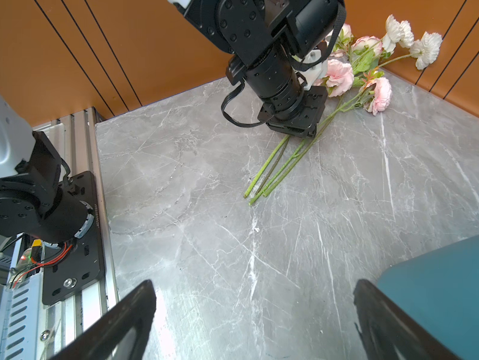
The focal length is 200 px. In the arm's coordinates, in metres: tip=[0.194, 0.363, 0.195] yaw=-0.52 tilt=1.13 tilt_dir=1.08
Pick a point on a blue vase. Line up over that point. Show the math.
Blue vase: pixel (471, 280)
Going straight down, the gripper lands at: (260, 321)
Gap right in the picture ≈ 0.144 m
Gap up in the picture ≈ 0.011 m
Picture right, in the arm's axes = (cos(yaw), sin(yaw)) = (cos(-0.52), sin(-0.52)) = (0.868, -0.497)
Picture up, in the arm's axes = (-sin(yaw), cos(yaw)) = (0.497, 0.868)
Move = gap right × picture right + gap up × picture up = 0.144 × (0.868, -0.497) + 0.011 × (0.497, 0.868) = (0.130, -0.062) m
Goal = tip + move = (0.194, 0.363) + (0.130, -0.062) = (0.324, 0.301) m
Length of the move = √(0.130² + (-0.062)²) = 0.144 m
Lined up before moving (within 0.02 m)? 0.144 ≥ 0.02, so no
